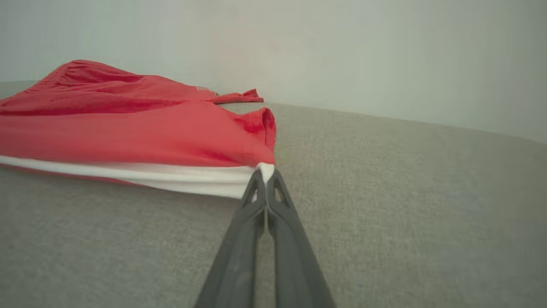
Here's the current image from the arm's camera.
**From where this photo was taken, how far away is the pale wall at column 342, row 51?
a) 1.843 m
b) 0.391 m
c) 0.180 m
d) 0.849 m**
b)

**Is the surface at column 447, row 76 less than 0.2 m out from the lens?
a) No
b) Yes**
a)

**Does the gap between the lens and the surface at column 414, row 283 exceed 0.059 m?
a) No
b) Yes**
b)

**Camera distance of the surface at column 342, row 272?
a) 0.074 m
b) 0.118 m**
b)

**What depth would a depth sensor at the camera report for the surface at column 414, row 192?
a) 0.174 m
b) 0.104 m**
a)

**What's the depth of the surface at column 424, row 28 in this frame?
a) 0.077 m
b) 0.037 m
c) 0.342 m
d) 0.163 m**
c)

